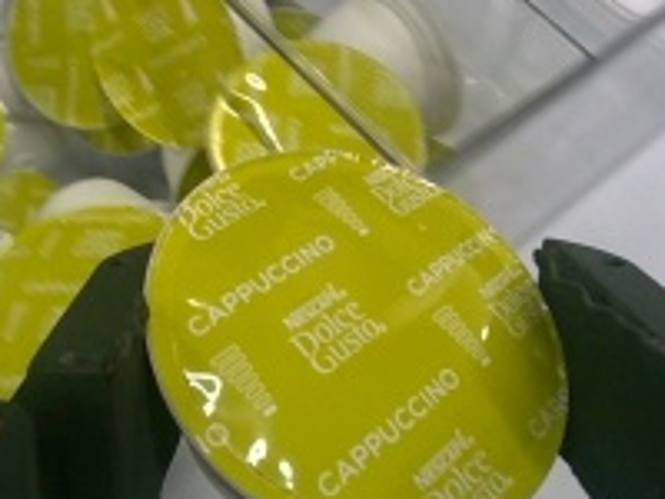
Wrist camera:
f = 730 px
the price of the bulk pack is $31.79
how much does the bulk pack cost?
the bulk pack costs $31.79.
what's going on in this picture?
a dark gripper is holding a yellow-green nescafé dolce gusto cappuccino pod, with more pods in a clear container behind it.
Estimate depth: the surface at 460,407. Give it in inches. A rough figure will do.
about 3 inches
Seen from the camera, which is farther off, the surface at 31,31 or the box wall seen at 520,68?
the box wall seen at 520,68
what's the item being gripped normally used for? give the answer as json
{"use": "making a drink in a pod coffee machine"}
How far off is the surface at 161,324 from whoever took this picture? Give it in inches. A rough figure will do.
about 3 inches
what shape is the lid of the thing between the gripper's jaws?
it's round.
